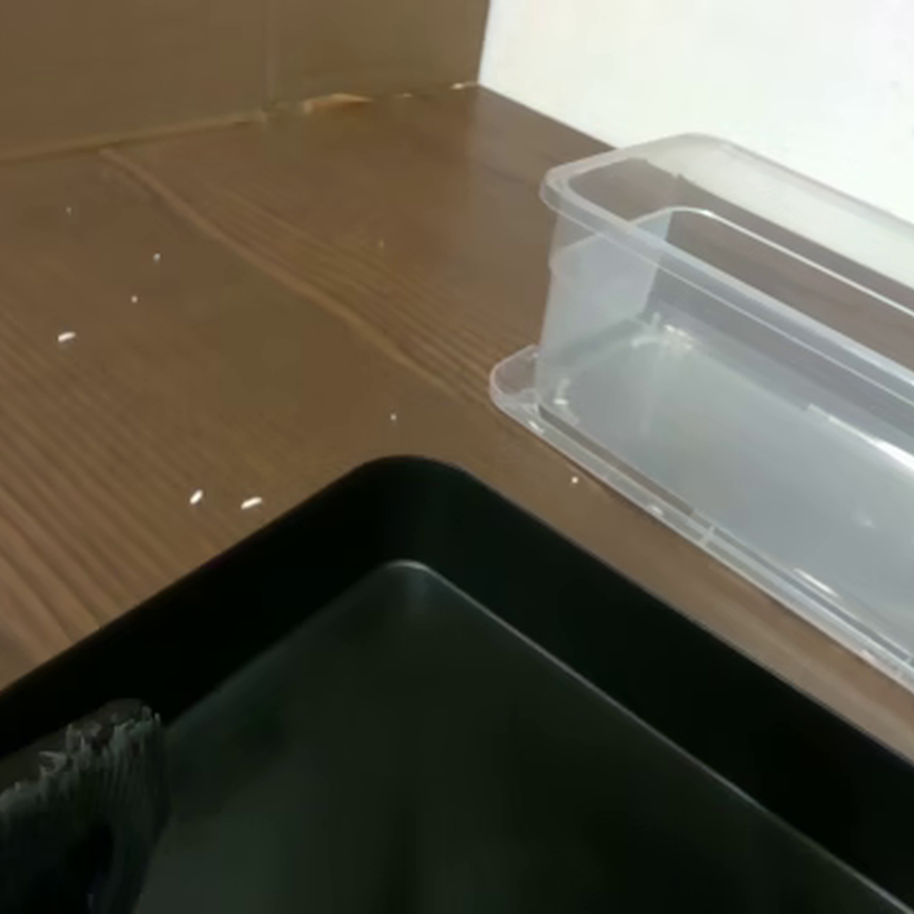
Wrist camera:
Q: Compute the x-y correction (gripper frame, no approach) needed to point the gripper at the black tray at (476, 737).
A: You'd move 2.1 centimetres left and 10.6 centimetres down.
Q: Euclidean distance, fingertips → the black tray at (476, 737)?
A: Close to 15.3 centimetres.
